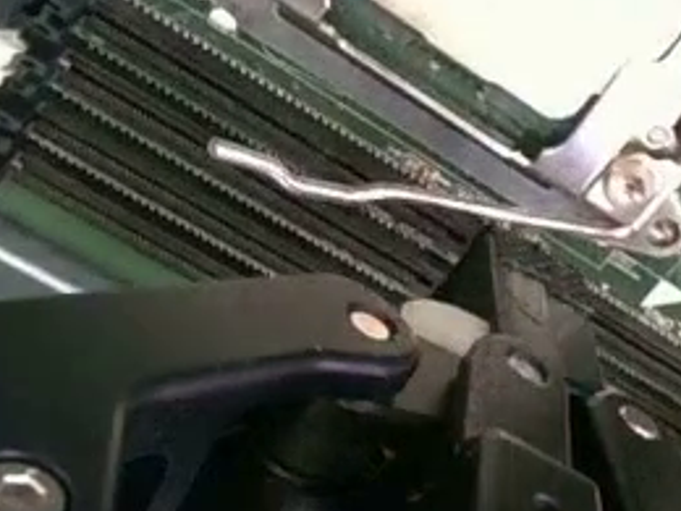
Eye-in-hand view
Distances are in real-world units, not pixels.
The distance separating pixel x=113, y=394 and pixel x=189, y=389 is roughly 0.8 centimeters.
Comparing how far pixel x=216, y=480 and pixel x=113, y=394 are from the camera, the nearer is pixel x=113, y=394.
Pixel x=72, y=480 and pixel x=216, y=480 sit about 3.4 centimeters from each other.
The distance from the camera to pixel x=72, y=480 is 7.7 centimeters.
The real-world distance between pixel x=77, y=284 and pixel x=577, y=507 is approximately 11.8 centimeters.
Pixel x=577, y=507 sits 9.6 centimeters from the camera.
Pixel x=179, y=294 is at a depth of 10.5 centimeters.
